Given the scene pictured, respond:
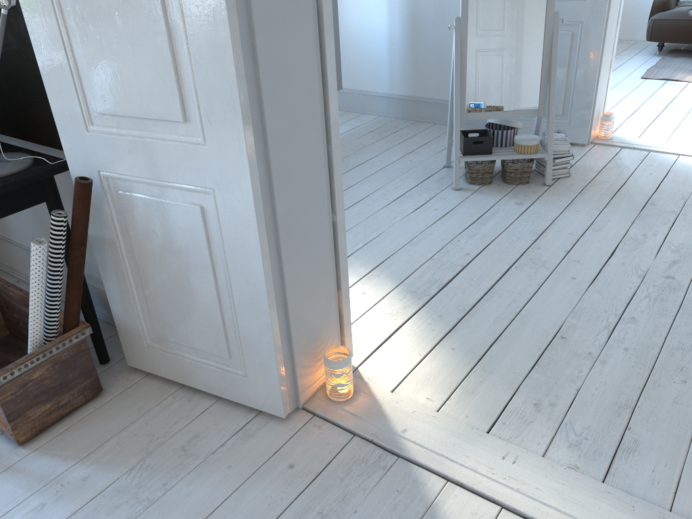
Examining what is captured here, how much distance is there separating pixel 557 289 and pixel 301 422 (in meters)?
1.24

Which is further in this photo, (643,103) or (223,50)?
(643,103)

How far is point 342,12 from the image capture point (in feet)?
15.4

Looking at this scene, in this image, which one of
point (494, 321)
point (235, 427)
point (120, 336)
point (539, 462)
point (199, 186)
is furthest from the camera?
point (494, 321)

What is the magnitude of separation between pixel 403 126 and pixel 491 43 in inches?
55.5

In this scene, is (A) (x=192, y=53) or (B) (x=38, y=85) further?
(B) (x=38, y=85)

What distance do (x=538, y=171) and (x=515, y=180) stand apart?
0.85 feet

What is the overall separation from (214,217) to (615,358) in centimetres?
143

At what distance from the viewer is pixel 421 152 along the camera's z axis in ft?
13.2

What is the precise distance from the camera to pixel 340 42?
483cm

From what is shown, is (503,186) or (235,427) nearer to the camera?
(235,427)

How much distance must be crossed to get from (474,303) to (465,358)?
0.36 meters

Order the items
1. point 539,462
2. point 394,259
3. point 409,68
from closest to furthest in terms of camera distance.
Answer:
point 539,462
point 394,259
point 409,68

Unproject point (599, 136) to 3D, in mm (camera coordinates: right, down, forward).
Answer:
(1709, -900, 4035)

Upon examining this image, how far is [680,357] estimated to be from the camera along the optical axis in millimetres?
2047

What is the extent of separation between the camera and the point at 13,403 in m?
1.79

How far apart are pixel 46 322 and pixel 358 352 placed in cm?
103

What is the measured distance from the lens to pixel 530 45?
322 centimetres

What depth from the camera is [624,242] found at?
9.13ft

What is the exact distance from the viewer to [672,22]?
236 inches

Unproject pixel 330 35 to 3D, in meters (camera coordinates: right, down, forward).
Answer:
(-0.04, -0.62, 1.58)

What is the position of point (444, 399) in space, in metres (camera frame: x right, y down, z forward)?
(0.32, 0.42, 1.94)

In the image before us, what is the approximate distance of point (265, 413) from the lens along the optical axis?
6.31ft
